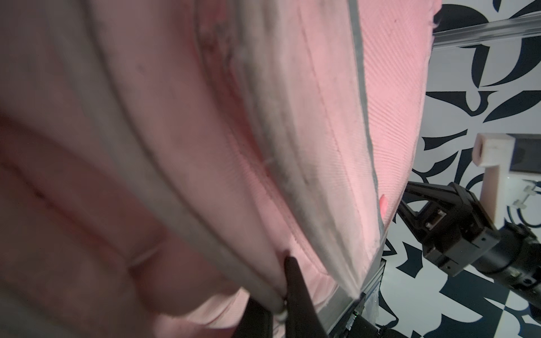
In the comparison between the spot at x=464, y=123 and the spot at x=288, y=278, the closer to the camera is the spot at x=288, y=278.
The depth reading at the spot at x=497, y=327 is 20.3 inches.
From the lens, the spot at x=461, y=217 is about 7.8 inches away.
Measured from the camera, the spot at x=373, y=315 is 27.8 inches away.
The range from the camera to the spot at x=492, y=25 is 20.3 inches.
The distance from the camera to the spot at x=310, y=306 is 2.5 inches.
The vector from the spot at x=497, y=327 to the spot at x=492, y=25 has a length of 30.5 inches.
